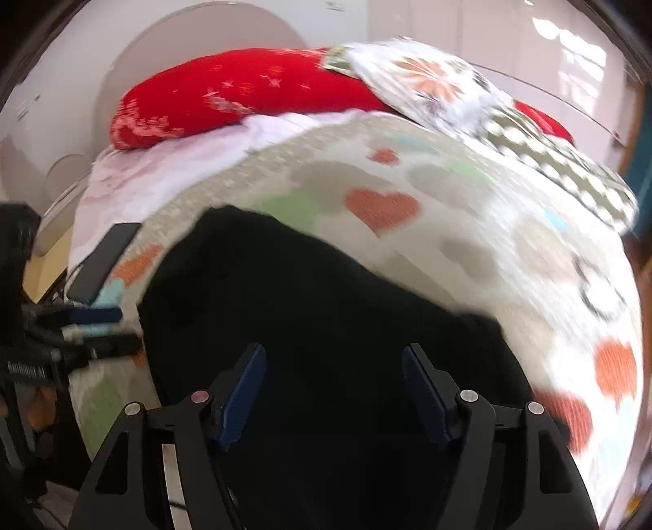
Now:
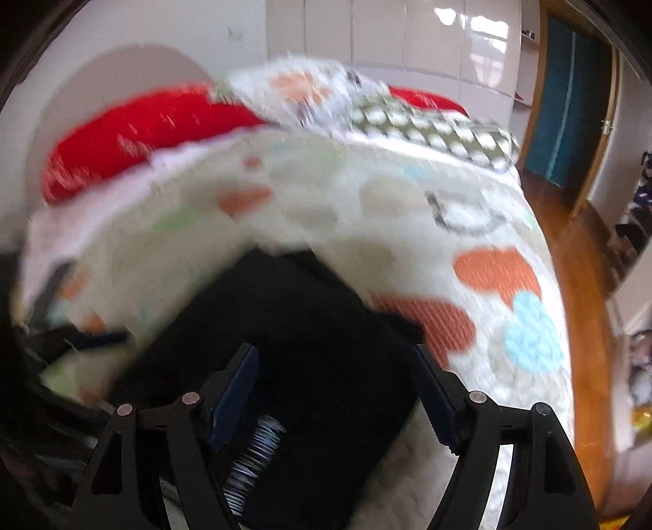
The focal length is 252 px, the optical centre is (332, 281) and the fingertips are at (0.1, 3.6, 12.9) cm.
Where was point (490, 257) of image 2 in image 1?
[616, 354]
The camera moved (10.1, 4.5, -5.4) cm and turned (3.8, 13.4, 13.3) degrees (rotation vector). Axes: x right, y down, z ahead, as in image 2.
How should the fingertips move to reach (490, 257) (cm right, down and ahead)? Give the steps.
In image 1: (616, 354)
Lens distortion: too large to triangulate
Estimated depth ≈ 23.9 cm
Right of the camera ≈ 17.6 cm
Down from the camera ≈ -2.7 cm
Offset = (right, down, depth) − fingertips = (17.6, -2.7, 23.9) − (0.1, 3.6, 12.9) = (17.5, -6.3, 11.0) cm
Between the fingers? no
